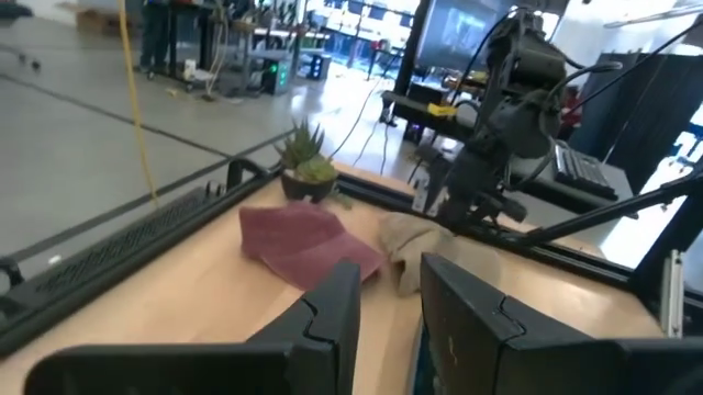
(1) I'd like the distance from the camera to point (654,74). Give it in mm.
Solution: Around 3723 millimeters.
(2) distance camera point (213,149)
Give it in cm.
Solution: Its depth is about 288.0 centimeters.
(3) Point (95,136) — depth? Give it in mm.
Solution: Point (95,136) sits about 2550 millimeters away.
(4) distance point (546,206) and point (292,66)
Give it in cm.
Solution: Roughly 455.0 centimeters in a straight line.
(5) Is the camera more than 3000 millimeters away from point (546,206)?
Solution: No
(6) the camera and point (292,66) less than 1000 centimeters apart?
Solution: Yes
